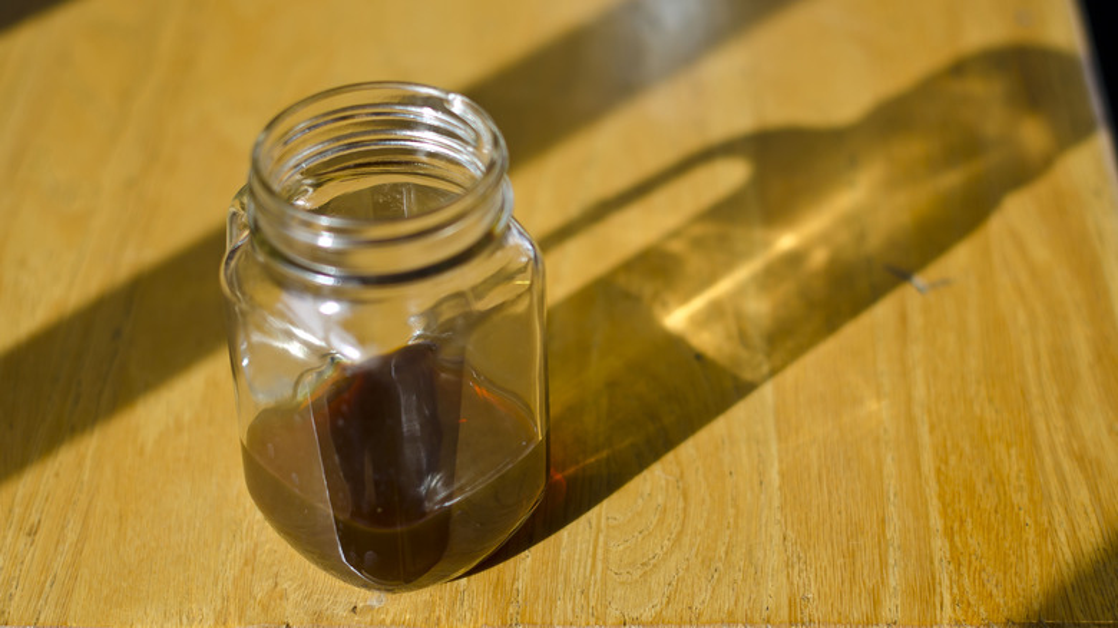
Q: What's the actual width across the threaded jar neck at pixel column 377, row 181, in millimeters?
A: 65 mm.
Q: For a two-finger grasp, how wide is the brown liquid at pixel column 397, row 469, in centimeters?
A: 7.6 cm.
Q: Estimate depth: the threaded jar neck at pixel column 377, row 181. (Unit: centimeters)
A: 45.2 cm.
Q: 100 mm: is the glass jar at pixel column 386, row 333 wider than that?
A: No.
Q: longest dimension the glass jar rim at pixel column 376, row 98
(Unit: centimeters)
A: 6.2 cm.
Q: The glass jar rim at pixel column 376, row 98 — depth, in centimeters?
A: 44.1 cm.
